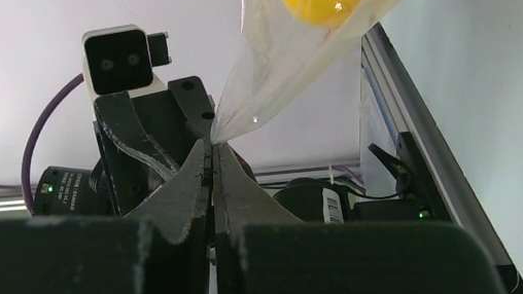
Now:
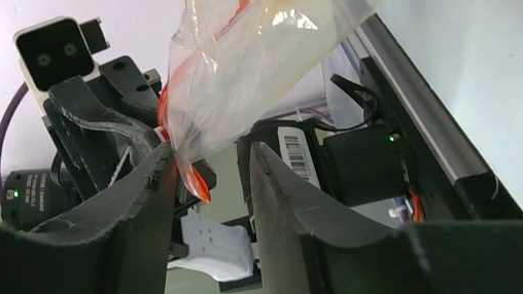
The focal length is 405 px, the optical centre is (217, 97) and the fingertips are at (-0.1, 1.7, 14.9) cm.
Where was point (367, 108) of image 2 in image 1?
[400, 180]
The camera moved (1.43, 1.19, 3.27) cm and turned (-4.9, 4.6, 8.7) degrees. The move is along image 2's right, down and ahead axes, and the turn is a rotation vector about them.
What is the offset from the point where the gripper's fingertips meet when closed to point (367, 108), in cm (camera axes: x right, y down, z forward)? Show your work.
Same point in image 1: (400, 180)
Lens distortion: small, but the point shifts too little to triangulate reliably
Depth ≈ 36.8 cm
Right of the camera = (x − centre x) × depth ÷ focal length = (367 − 217) × 36.8 ÷ 405 = 13.6 cm
Down from the camera = (y − centre y) × depth ÷ focal length = (108 − 97) × 36.8 ÷ 405 = 1.0 cm
Offset = (right, down, depth) − fingertips = (13.6, 1.0, 36.8) − (-0.1, 1.7, 14.9) = (13.7, -0.7, 21.9) cm
Would the fingertips close on that exact spot? no
